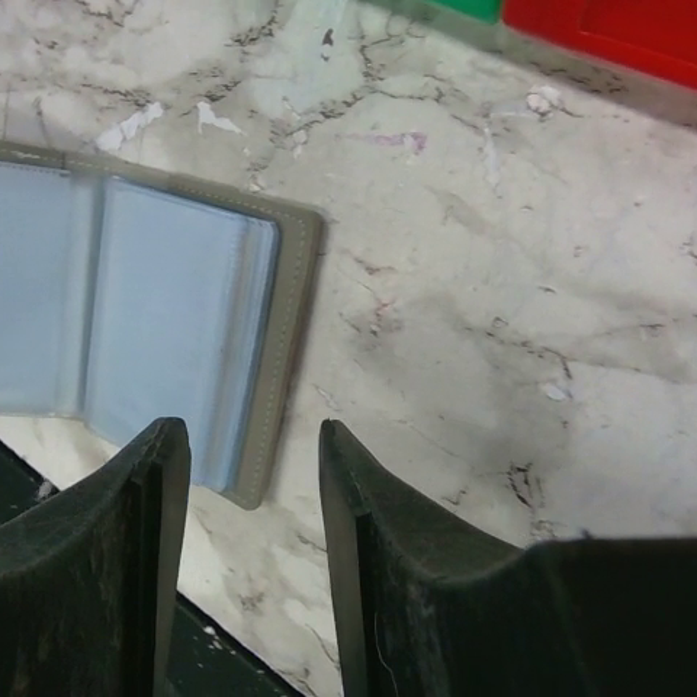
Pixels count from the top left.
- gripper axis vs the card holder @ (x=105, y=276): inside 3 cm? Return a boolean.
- false
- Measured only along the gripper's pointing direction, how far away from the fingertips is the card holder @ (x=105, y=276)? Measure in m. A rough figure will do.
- 0.08 m
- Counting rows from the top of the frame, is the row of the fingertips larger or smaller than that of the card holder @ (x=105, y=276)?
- larger
